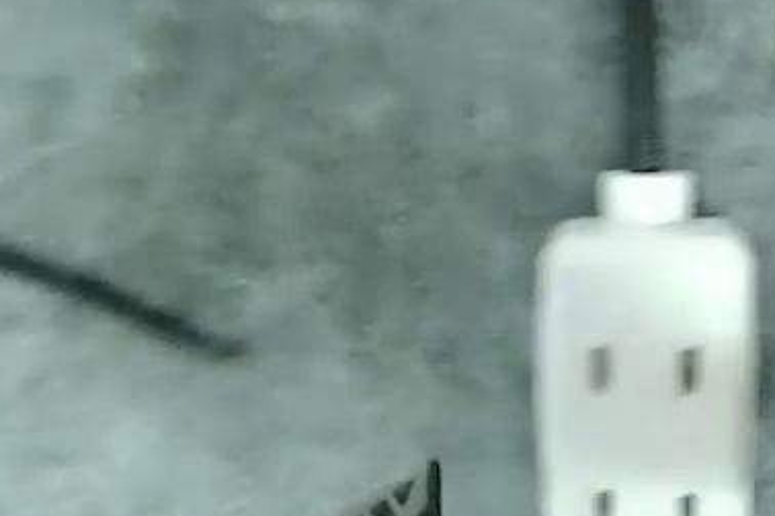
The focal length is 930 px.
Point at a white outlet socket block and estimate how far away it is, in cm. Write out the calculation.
Position in the image: (644, 394)
Edges: (534, 368), (757, 368)
Span in pixels = 757 - 534 = 223 px
Actual span ≈ 3.4 cm
Distance from the camera = focal length × actual span / span in pixels = 930 × 3.4 / 223 = 14.2 cm
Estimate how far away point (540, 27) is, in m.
0.135
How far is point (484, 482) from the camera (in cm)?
16.0
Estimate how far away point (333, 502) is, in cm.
16.5
